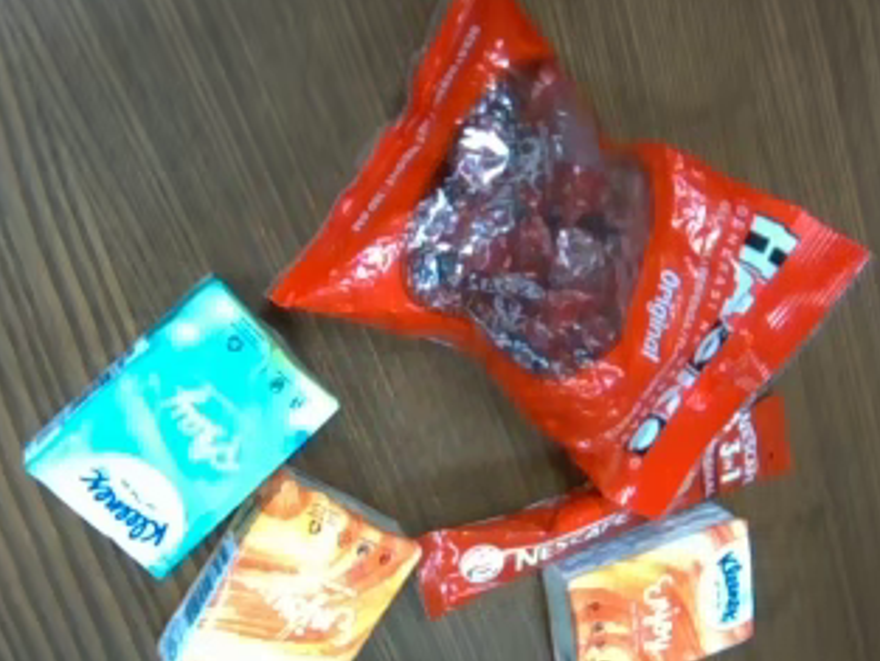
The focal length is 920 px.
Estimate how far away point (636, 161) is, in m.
0.279
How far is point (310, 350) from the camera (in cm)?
28.8
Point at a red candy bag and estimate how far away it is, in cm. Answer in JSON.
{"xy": [538, 243], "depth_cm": 26.4}
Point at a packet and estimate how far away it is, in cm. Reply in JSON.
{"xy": [313, 561], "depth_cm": 27.5}
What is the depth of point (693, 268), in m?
0.286
